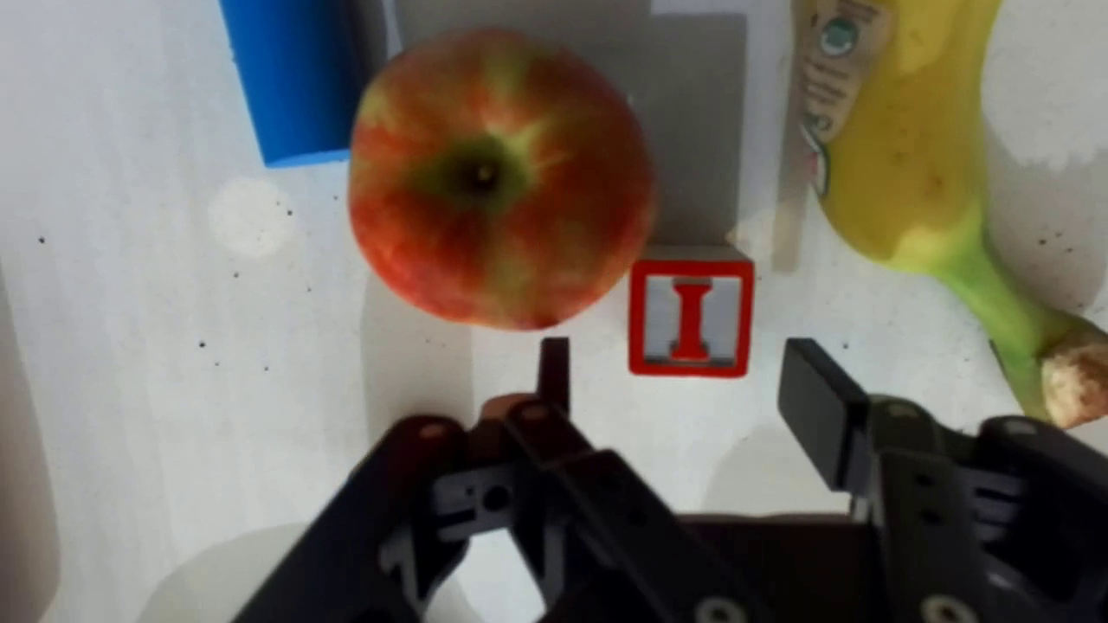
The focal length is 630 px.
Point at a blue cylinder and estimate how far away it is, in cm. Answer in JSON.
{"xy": [290, 78], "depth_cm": 15.5}
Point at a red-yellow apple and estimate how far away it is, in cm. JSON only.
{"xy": [502, 183], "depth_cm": 13.0}
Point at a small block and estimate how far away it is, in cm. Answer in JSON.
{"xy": [689, 321], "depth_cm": 15.0}
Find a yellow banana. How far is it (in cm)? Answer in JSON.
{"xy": [909, 156], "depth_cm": 13.9}
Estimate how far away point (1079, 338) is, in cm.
15.5
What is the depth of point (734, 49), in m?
0.167
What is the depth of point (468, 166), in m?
0.131
